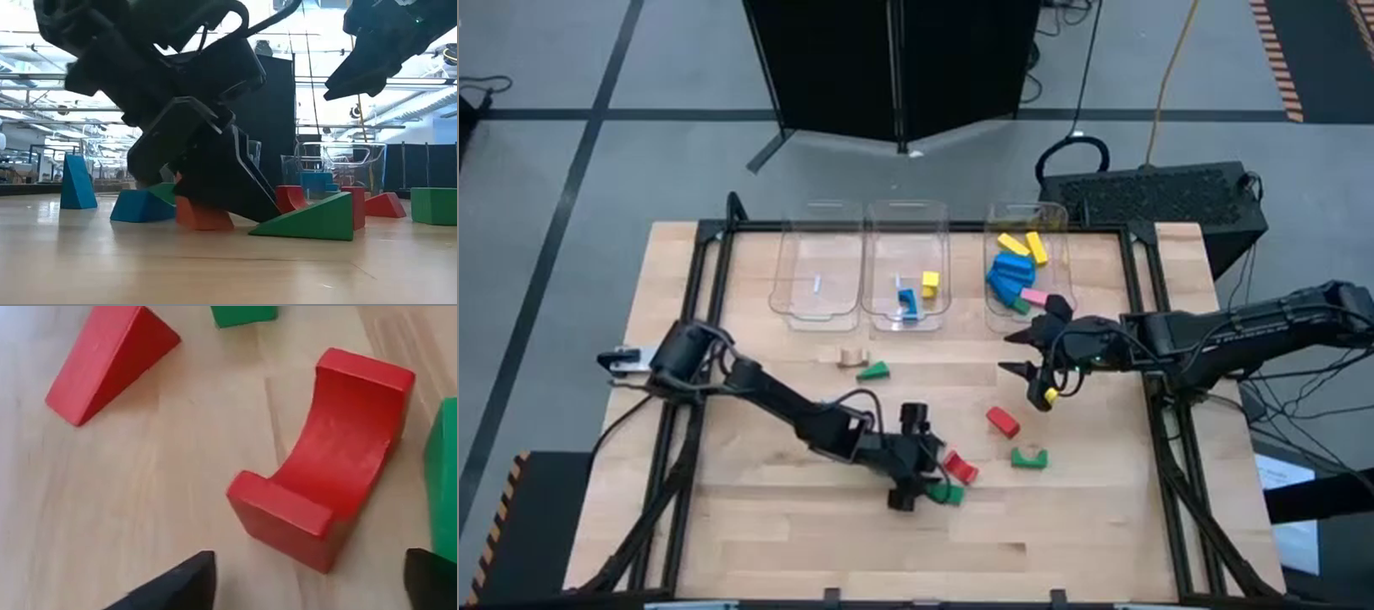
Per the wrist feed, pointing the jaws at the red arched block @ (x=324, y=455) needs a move up.
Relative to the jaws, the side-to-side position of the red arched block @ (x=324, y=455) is 5 mm right.
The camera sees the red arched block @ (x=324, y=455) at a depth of 118 mm.
